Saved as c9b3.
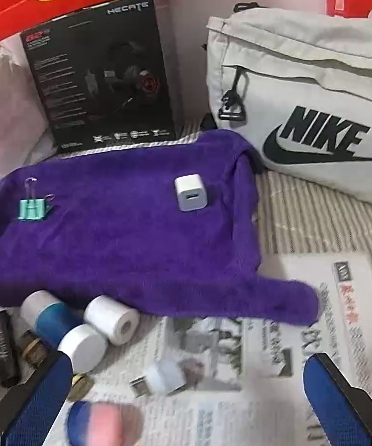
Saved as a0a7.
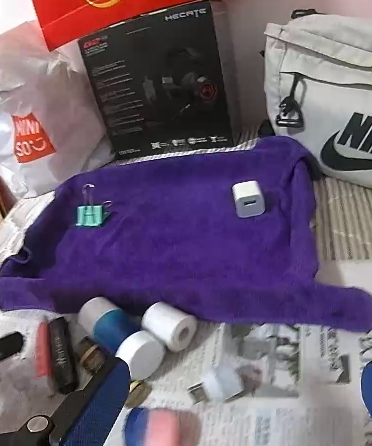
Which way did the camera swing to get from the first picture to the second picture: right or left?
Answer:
left
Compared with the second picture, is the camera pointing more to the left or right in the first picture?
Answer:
right
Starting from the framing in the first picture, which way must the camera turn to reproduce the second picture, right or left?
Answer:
left
